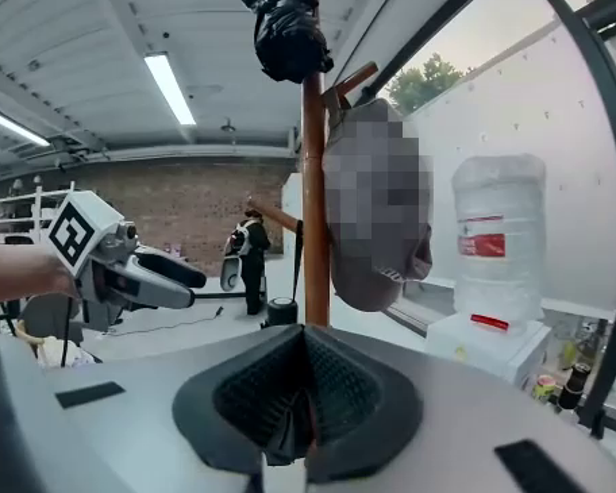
<question>Which sits further from the lens, the point at (257, 41) or the point at (176, 135)?</question>
<answer>The point at (176, 135).</answer>
<question>Which sits further from the lens, the point at (195, 106) or the point at (431, 276)?</question>
<answer>The point at (195, 106).</answer>
<question>Would the point at (285, 135) be more than 8.2 m from the camera in this shot? True or false?</question>
<answer>False.</answer>
<question>Work out how far the point at (130, 169) is from the camera's viewpoint. Report lengths in metres.</question>
<answer>2.86 m.</answer>
<question>How far does the camera sit from the point at (151, 184) (metres)?</question>
<answer>3.01 m.</answer>
<question>What is the true 3D distance from the point at (176, 135) to the point at (130, 169) (metres)?</question>
<answer>1.09 m.</answer>
